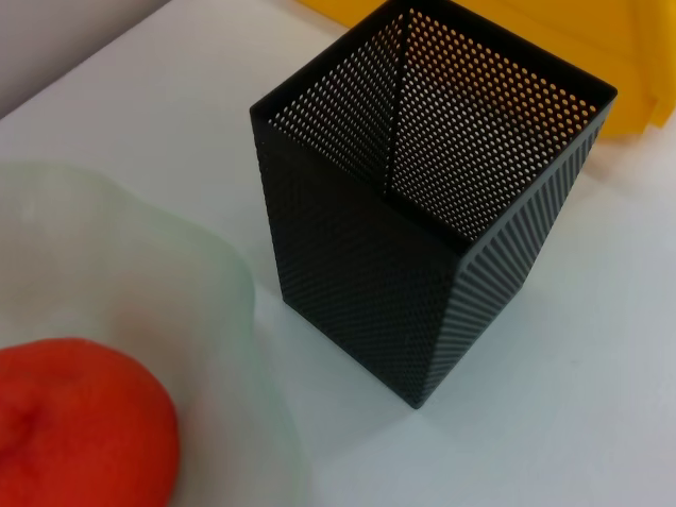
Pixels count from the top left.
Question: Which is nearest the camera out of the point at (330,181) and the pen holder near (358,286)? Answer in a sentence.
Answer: Looking at the point at (330,181) and the pen holder near (358,286), the camera sits closer to the point at (330,181).

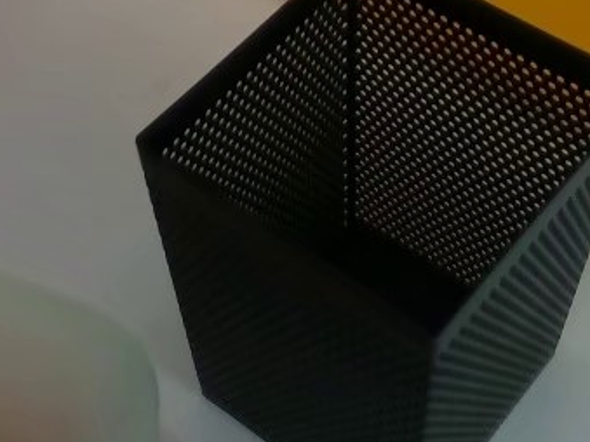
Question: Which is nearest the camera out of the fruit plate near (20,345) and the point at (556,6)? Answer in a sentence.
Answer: Looking at the fruit plate near (20,345) and the point at (556,6), the camera sits closer to the fruit plate near (20,345).

